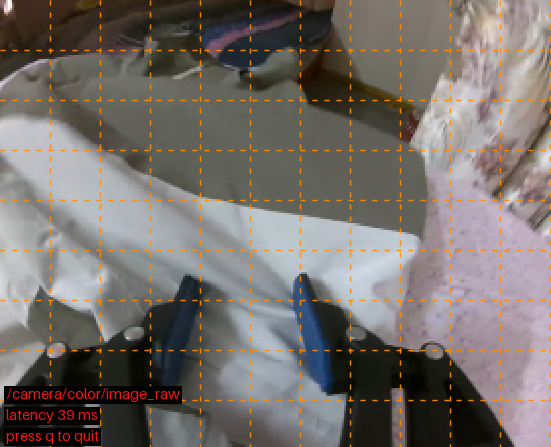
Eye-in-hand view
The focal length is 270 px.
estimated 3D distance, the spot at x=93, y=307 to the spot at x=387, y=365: 4.4 inches.
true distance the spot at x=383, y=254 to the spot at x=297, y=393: 2.9 inches.
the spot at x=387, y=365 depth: 2.6 inches.
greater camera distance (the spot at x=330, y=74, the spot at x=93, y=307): The spot at x=330, y=74.
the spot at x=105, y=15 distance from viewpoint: 52.7 inches.
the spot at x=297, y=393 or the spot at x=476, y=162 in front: The spot at x=297, y=393.
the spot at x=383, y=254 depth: 4.9 inches.
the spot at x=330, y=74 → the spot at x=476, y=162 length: 89.3 inches.
